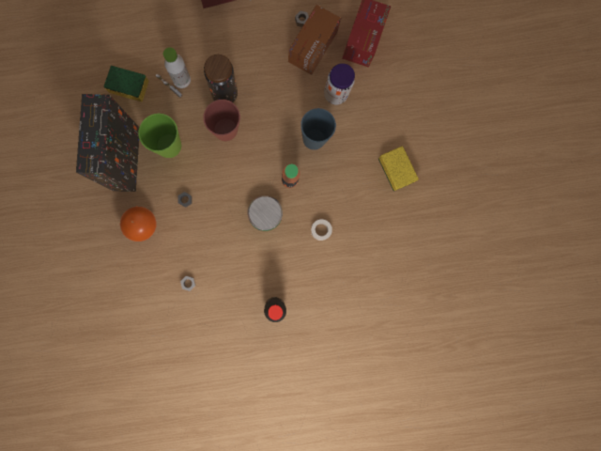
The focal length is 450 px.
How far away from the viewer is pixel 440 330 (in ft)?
3.654

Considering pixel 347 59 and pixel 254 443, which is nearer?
pixel 254 443

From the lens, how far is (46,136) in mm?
1098

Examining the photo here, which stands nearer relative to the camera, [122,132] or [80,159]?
[80,159]

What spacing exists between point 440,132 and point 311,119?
0.337 m

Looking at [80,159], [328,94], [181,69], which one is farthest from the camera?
[328,94]

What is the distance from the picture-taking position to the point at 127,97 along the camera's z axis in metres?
1.113

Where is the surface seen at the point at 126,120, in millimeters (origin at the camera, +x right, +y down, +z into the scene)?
(-402, -241, 1009)

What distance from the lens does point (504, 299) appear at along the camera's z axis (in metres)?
1.131

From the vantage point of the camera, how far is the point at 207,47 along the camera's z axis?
114.8 centimetres

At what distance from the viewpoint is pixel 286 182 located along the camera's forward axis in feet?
3.490

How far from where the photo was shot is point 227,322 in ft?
3.550

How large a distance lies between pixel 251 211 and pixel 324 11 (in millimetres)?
520

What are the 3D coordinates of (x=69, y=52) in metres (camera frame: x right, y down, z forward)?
(-0.598, -0.449, 1.124)

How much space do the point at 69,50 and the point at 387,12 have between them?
80.9cm

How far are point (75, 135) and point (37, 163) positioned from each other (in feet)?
0.388

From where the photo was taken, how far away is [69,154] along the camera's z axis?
1.098 metres
